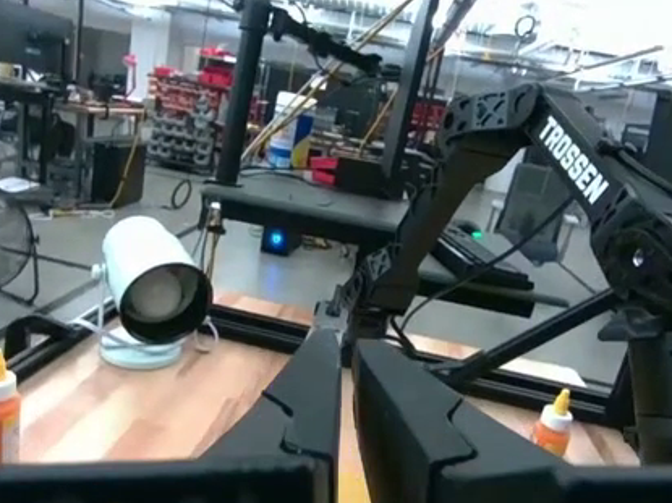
Question: quick q: pixel (x=311, y=355) under 4 cm from the cam? Answer yes or no.
Answer: no

Question: Which sits in front relative to the camera, pixel (x=368, y=325) or pixel (x=653, y=408)? Answer in a sentence.
Answer: Of pixel (x=368, y=325) and pixel (x=653, y=408), the camera is closer to pixel (x=653, y=408).

Question: Tell me how far into the scene pixel (x=661, y=364) sits, measured from the camera. Answer in a sentence.
Answer: Pixel (x=661, y=364) is at a depth of 33 cm.

Question: From the camera, how far is pixel (x=382, y=418)? Answer in a sentence.
Answer: The estimated depth of pixel (x=382, y=418) from the camera is 8 cm.

Question: Depth of pixel (x=473, y=450) from the viewer? Answer in a sentence.
Answer: As far as I can tell, pixel (x=473, y=450) is 6 cm from the camera.

